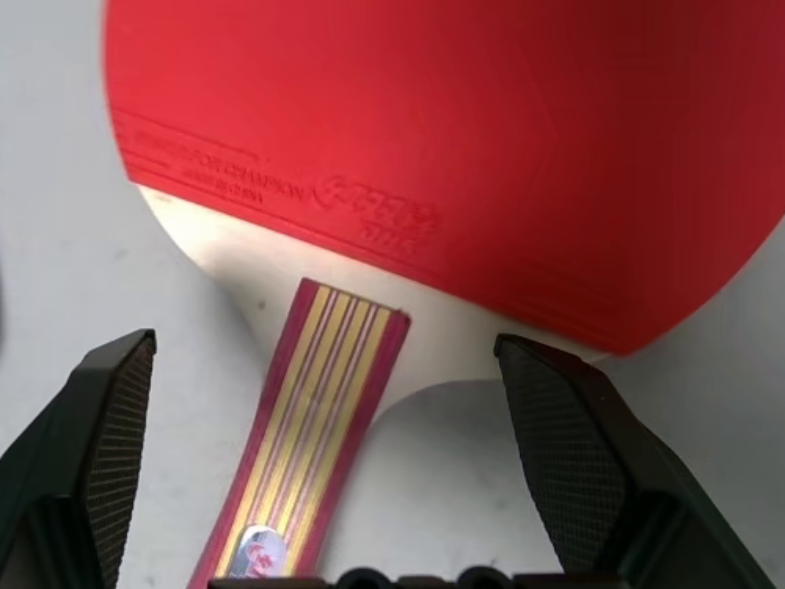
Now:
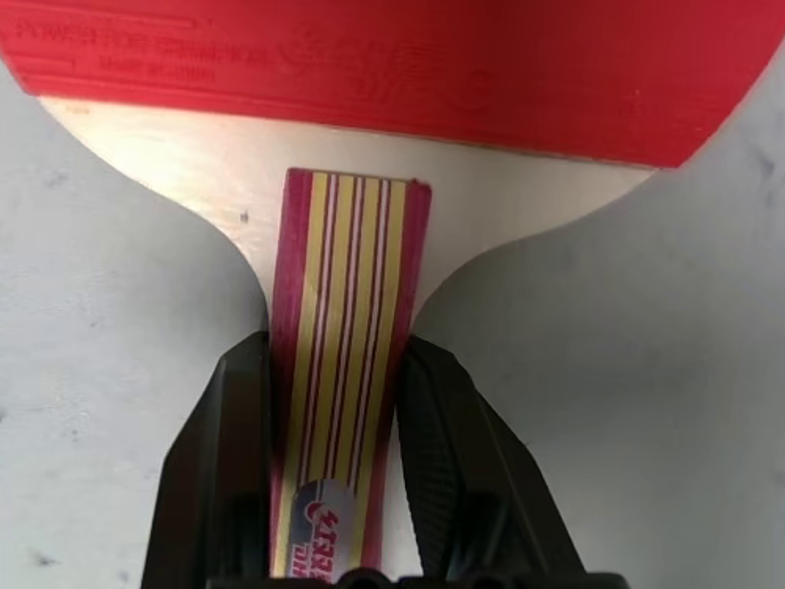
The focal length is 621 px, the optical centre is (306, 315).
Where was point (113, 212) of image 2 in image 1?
[162, 281]
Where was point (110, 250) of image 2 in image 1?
[158, 310]
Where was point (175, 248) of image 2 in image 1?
[206, 312]
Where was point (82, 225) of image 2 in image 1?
[138, 289]
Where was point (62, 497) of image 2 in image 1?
hidden
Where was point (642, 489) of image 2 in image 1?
hidden
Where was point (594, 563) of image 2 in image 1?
out of view
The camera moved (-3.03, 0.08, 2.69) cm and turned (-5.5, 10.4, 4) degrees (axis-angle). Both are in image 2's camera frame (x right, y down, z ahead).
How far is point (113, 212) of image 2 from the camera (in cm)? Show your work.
Match in image 1: (162, 281)
Lens distortion: small
Without the rotation = (162, 281) rotated by (5.5, -10.4, -4) degrees = (30, 232)
Disparity in x = 30 - 113 = -83 px
Pixels from centre = 30 - 306 = -276 px
Depth = (focal length * move right - pixels from centre * move ahead) / disparity = (621 * (-3.03) - (-276) * 2.69) / (-83) = (-1881.63 - (-742.44)) / (-83) = -1139.19 / (-83) = 13.7 cm
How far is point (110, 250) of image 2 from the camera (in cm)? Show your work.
Match in image 1: (158, 310)
Lens distortion: small
Without the rotation = (158, 310) rotated by (5.5, -10.4, -4) degrees = (29, 263)
Disparity in x = 29 - 110 = -81 px
Pixels from centre = 29 - 306 = -277 px
Depth = (focal length * move right - pixels from centre * move ahead) / disparity = (621 * (-3.03) - (-277) * 2.69) / (-81) = (-1881.63 - (-745.13)) / (-81) = -1136.5 / (-81) = 14.0 cm
